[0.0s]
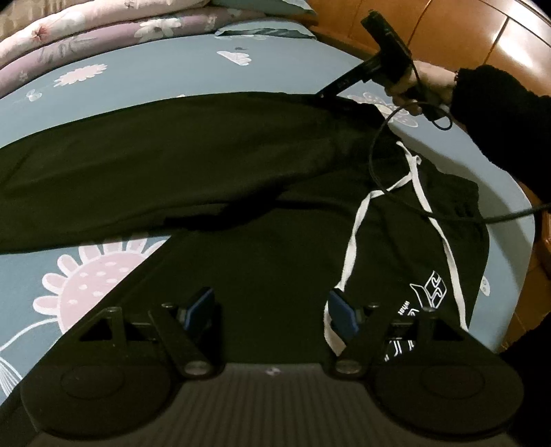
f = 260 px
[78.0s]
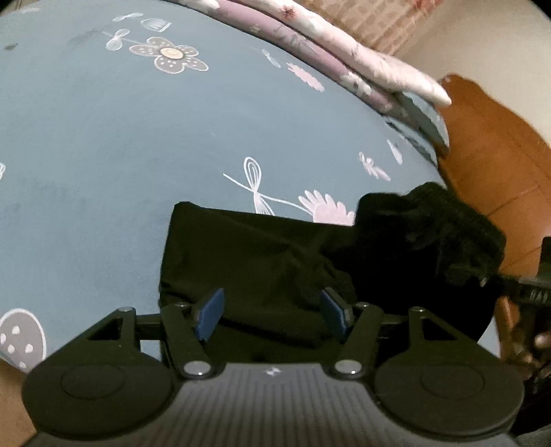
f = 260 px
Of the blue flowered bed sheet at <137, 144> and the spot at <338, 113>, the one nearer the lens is the blue flowered bed sheet at <137, 144>.
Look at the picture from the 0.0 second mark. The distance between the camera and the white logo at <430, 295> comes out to 0.19m.
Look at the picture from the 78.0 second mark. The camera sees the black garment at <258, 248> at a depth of 0.27m.
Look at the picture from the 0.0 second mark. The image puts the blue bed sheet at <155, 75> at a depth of 0.41m.
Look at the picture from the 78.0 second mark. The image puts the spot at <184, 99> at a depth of 0.35m.
